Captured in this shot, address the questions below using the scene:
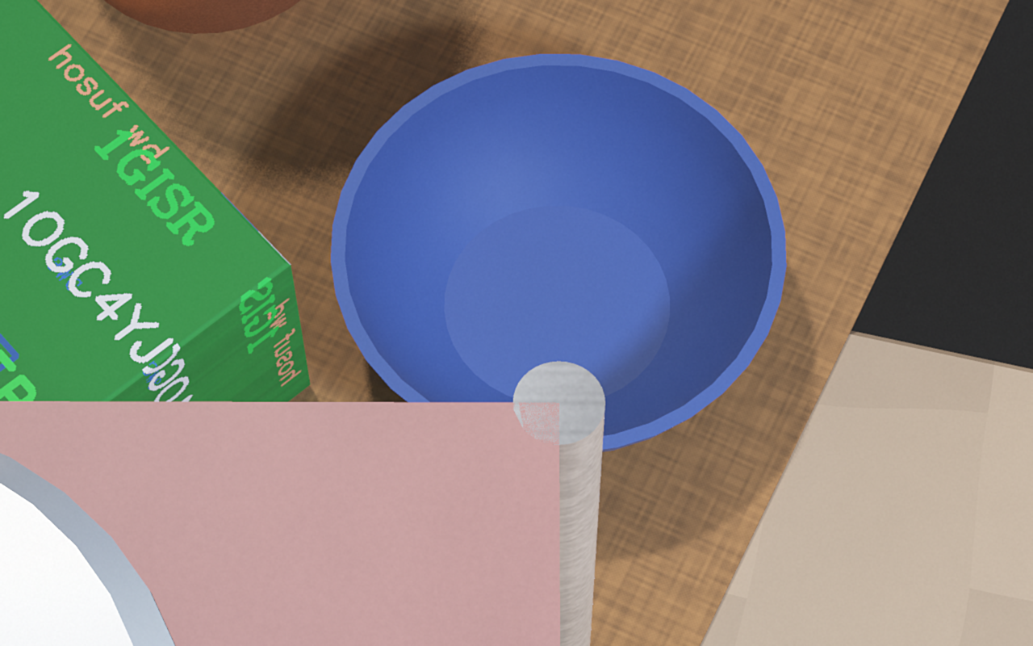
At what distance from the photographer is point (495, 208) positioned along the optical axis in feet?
1.969

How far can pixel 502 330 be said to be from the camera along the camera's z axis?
0.588 metres

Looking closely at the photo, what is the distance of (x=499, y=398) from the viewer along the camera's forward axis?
0.579 metres

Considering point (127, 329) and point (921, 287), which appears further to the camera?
point (921, 287)

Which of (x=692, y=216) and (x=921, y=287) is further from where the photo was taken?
(x=921, y=287)

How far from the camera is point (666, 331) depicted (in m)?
0.587

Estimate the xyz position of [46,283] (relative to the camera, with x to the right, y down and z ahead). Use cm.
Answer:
(-9.4, -0.8, 53.3)

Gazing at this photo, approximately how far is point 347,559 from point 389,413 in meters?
0.019

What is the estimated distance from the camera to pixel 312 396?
1.919 ft

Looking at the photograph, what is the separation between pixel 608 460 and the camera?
0.578 m

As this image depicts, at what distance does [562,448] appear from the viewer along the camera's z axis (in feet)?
1.053

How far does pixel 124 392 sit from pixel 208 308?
0.078ft

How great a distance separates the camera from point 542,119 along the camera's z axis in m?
0.596

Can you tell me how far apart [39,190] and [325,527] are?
24.5 centimetres

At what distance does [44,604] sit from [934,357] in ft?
1.140

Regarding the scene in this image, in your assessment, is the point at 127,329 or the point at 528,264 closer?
the point at 127,329

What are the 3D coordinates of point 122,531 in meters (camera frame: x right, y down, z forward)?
(-0.047, 0.025, 0.315)

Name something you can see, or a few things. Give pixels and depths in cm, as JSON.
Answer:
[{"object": "bowl", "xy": [560, 241], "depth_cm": 59.8}]
